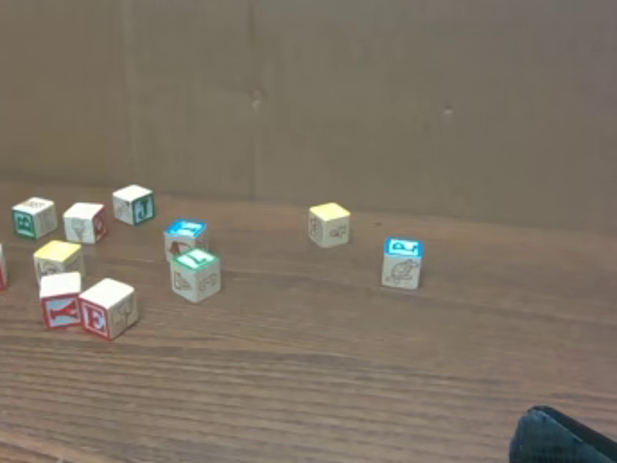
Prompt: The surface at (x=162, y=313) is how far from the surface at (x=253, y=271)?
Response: 0.095 m

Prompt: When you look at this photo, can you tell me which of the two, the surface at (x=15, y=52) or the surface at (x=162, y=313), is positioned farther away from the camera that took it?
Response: The surface at (x=15, y=52)

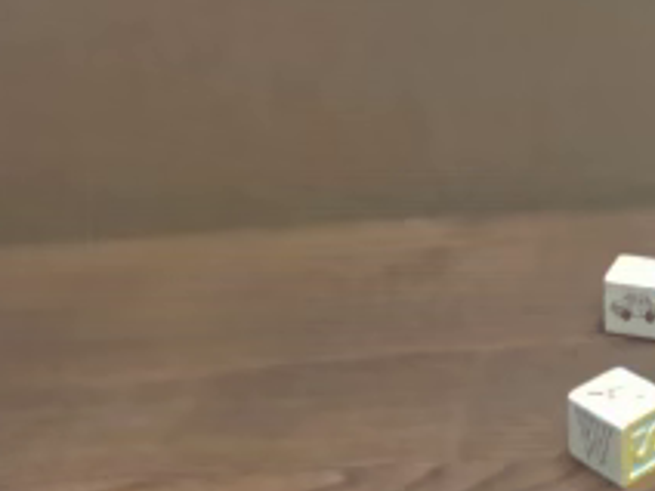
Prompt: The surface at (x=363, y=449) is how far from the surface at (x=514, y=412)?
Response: 0.067 m

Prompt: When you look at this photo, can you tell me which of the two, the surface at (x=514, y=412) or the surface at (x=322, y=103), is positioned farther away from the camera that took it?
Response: The surface at (x=322, y=103)

